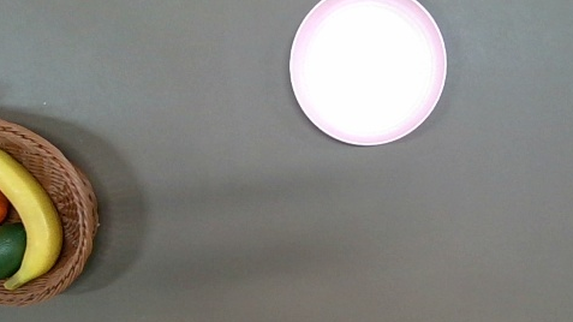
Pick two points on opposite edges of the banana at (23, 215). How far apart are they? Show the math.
True size: about 16.1 cm
Opposite edges: (10, 156), (38, 275)
Size in the image = sqrt((38 - 10)^2 + (275 - 156)^2) = 122 px
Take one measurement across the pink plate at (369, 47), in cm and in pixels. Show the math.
True size: about 19.6 cm
Opposite edges: (290, 64), (446, 64)
Size in the image = 446 - 290 = 156 px
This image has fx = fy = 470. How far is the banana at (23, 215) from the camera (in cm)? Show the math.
Depth = focal length * true size / size in the image = 470 * 16.1 / 122 = 62.0 cm
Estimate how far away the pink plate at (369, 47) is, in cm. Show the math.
Depth = focal length * true size / size in the image = 470 * 19.6 / 156 = 59.1 cm
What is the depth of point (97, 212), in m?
0.651
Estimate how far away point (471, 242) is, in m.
0.645
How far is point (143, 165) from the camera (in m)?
0.638
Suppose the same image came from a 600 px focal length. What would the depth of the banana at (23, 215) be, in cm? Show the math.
Depth = focal length * true size / size in the image = 600 * 16.1 / 122 = 79.2 cm
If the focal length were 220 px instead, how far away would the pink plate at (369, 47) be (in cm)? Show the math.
Depth = focal length * true size / size in the image = 220 * 19.6 / 156 = 27.6 cm
